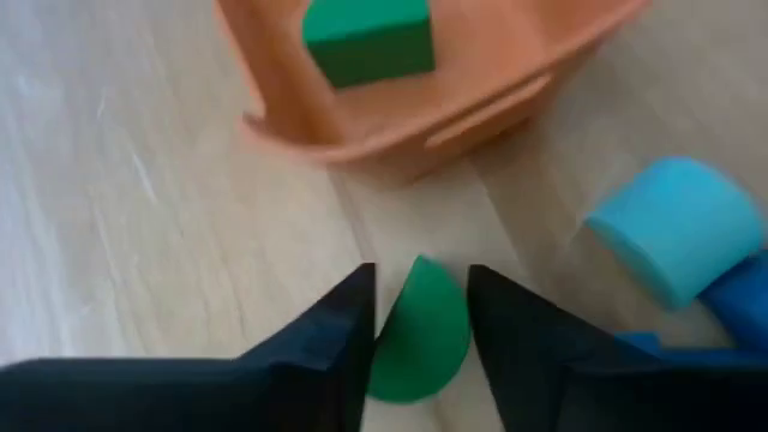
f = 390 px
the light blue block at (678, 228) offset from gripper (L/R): 67 millimetres right.
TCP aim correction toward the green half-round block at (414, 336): 3 millimetres left; 7 millimetres down.
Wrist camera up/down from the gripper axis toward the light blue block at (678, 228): Up.
